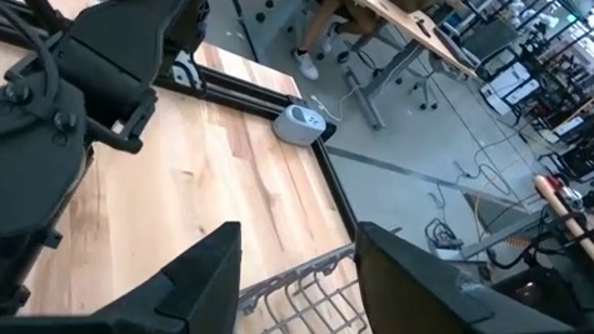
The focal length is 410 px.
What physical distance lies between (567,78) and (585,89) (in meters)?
0.23

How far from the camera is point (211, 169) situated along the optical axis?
63.0 centimetres

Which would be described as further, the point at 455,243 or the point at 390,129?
the point at 390,129

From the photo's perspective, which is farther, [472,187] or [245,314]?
[472,187]

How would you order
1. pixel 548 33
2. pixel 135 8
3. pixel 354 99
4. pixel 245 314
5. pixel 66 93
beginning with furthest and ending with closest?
pixel 548 33 → pixel 354 99 → pixel 245 314 → pixel 135 8 → pixel 66 93

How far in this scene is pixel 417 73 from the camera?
14.251 feet

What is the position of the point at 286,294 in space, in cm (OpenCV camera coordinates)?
(-1.5, 17.8, 56.9)

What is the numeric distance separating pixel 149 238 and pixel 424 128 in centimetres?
370.3

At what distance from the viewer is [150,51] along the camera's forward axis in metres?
0.25

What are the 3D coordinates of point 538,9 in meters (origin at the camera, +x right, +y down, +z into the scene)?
(2.703, -1.776, 4.789)

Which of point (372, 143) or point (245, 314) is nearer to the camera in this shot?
point (245, 314)

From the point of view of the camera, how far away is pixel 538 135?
203.20 inches

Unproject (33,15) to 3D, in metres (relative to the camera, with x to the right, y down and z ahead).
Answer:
(-0.376, -0.216, 0.541)

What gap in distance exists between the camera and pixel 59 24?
52.4 cm

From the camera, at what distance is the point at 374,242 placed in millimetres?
94

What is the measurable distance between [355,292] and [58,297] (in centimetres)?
44.9

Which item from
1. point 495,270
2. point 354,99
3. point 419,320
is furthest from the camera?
point 354,99

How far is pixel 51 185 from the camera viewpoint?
190 mm

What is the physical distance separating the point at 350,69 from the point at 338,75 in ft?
0.55

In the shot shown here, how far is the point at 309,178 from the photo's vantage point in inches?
31.42

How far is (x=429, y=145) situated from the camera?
3.69 meters

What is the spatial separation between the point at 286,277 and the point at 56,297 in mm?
229

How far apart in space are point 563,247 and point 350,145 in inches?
50.33
